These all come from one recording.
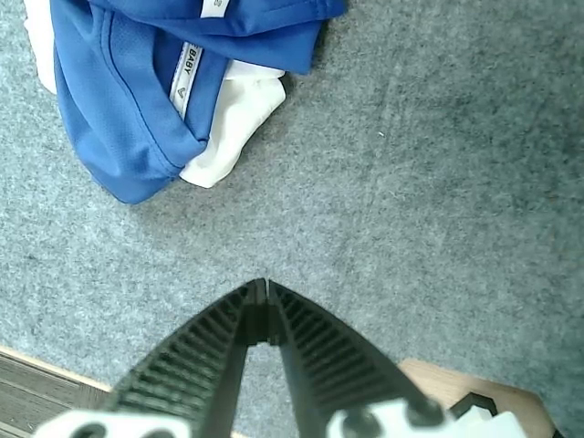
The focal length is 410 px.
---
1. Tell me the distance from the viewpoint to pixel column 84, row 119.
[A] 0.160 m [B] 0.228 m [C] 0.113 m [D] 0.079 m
B
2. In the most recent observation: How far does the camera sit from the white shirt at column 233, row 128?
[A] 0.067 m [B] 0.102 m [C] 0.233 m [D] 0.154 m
C
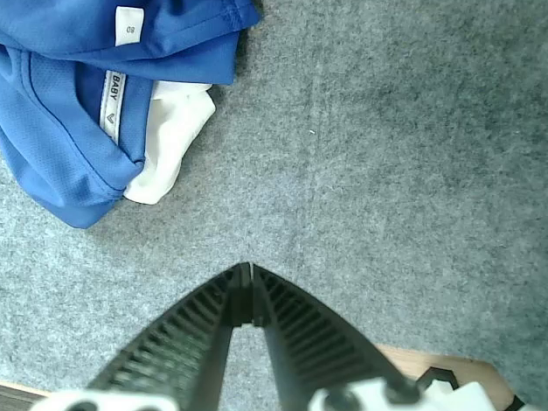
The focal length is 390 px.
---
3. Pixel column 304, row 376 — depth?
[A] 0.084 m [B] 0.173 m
A
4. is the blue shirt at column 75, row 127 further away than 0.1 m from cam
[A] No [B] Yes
B
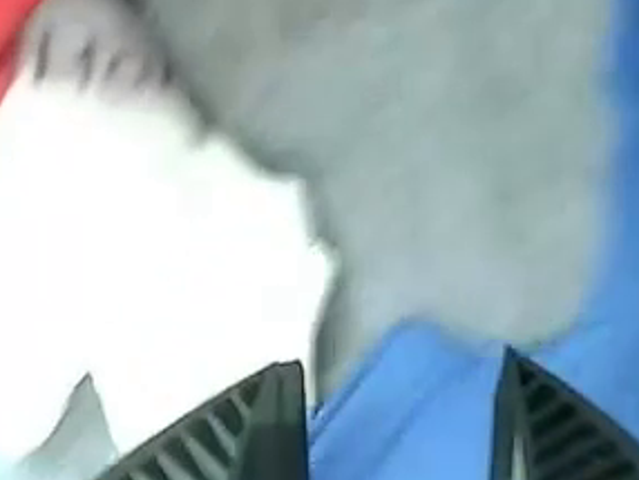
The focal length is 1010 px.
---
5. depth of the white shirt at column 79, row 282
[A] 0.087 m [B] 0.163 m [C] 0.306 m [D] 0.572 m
C
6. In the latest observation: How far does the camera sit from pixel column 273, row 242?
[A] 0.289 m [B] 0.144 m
A
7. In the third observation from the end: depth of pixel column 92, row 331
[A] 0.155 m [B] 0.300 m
B
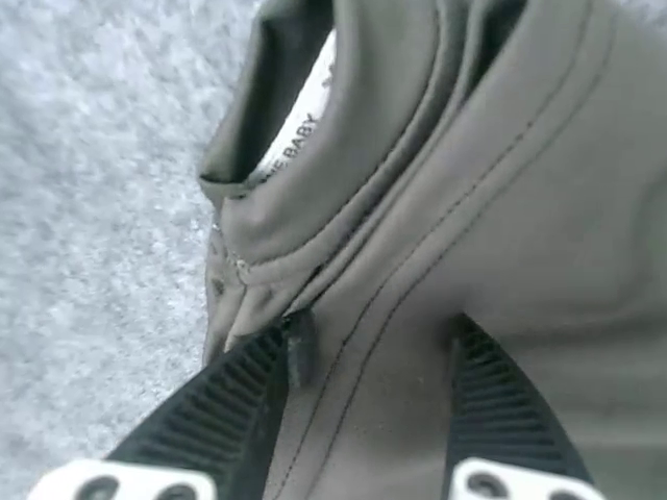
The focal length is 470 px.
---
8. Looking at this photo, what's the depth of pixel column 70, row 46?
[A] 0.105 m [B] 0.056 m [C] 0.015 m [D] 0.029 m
A
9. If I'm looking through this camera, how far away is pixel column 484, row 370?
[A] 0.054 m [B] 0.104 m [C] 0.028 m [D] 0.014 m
B
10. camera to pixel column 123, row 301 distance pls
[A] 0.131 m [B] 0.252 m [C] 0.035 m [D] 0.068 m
A
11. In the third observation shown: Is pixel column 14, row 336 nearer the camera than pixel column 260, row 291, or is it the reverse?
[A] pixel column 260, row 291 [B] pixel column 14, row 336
A
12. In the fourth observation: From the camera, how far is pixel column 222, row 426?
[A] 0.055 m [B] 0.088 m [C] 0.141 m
B
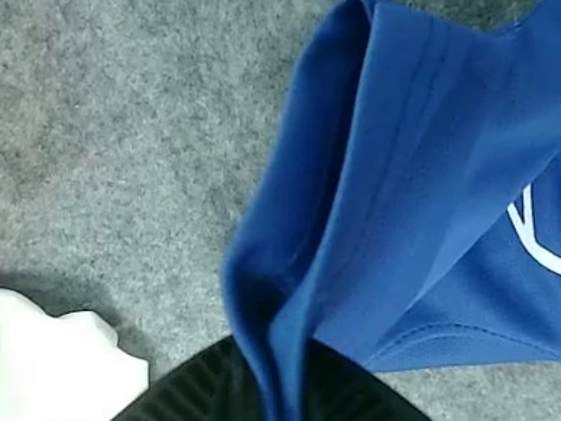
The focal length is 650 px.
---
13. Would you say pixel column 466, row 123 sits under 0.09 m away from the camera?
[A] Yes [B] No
B
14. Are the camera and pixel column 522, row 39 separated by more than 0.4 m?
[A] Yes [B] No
B
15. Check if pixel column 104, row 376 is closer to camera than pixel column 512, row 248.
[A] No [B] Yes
A
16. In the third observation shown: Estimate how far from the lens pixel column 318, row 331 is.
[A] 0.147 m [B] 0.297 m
B
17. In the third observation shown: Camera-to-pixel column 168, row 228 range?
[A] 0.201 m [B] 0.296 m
B
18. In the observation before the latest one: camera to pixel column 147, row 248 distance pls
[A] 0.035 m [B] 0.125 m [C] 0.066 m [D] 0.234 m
B
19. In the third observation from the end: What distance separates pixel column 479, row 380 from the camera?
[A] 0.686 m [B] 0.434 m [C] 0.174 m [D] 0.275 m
D
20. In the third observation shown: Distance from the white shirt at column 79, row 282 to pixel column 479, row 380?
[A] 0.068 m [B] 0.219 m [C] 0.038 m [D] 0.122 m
D
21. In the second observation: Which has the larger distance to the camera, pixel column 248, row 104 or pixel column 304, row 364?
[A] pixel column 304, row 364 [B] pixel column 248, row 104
B
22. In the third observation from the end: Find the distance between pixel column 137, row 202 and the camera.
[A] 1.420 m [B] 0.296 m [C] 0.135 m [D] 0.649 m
B
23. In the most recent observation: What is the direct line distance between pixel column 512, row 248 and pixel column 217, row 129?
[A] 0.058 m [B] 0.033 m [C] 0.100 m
C
